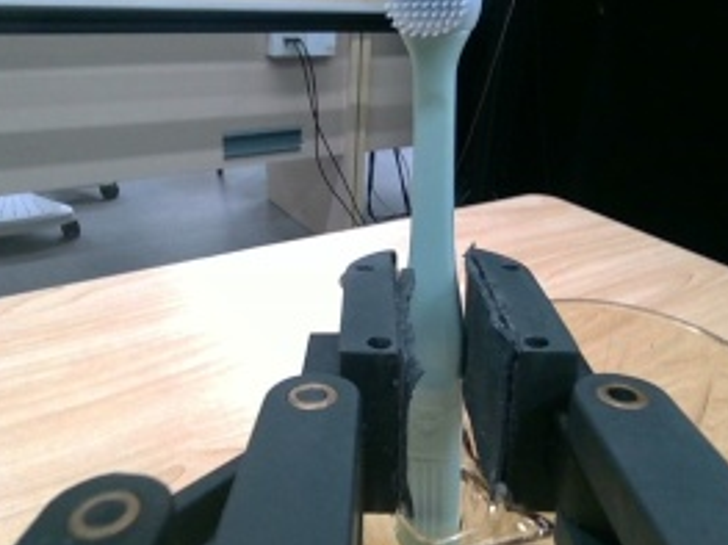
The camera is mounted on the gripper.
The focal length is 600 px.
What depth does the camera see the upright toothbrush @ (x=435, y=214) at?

Maybe 3.7in.

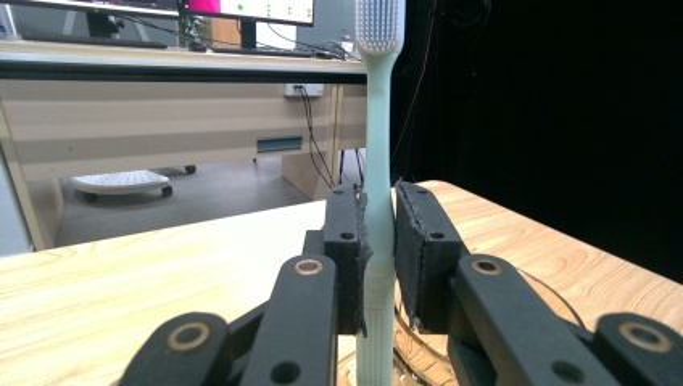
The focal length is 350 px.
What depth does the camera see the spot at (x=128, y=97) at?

Maybe 46.8in.

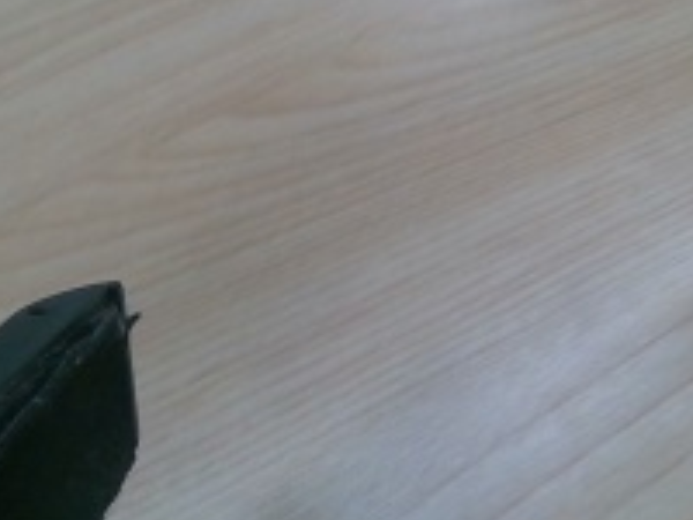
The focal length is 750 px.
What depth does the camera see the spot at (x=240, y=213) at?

Maybe 6.8in.

